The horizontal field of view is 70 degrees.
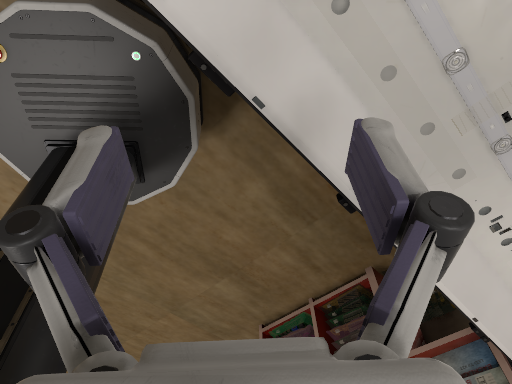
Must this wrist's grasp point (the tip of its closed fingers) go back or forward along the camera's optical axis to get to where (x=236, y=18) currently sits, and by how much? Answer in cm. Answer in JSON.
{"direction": "forward", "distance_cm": 11.6}

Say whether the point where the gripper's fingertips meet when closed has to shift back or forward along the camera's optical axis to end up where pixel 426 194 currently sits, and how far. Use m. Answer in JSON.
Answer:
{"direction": "back", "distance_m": 0.036}

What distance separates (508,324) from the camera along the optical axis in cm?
52.0

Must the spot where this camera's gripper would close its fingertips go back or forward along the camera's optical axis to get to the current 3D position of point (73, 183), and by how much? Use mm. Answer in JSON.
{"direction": "back", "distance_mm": 30}

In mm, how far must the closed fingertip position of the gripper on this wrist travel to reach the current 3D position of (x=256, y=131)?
1118

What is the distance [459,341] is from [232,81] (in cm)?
141.2

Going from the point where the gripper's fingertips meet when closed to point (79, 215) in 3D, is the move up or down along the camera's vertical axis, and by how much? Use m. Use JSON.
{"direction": "down", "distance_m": 0.020}

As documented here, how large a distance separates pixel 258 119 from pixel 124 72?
485mm

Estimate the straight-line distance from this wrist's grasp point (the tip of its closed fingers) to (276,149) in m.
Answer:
1.16

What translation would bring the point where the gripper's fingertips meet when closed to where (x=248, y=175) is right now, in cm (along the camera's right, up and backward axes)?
(-2.2, 4.8, -121.8)

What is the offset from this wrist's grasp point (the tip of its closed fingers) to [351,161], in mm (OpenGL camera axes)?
(42, -2, -1)

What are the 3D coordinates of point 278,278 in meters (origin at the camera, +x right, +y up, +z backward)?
(0.108, -0.416, -1.748)

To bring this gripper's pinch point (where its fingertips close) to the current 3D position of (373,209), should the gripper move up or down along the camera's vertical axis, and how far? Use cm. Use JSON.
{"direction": "down", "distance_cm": 1.9}

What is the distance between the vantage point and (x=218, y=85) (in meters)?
0.27

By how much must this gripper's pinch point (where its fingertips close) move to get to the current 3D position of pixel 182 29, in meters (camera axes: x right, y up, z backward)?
(-0.042, 0.095, -0.106)

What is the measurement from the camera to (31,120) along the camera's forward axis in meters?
0.90

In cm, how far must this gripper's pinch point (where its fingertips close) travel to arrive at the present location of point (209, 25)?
15.0

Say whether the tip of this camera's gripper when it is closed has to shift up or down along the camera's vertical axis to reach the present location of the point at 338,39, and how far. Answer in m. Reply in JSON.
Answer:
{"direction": "up", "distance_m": 0.104}

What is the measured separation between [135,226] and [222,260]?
413 mm

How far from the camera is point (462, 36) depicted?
281 millimetres
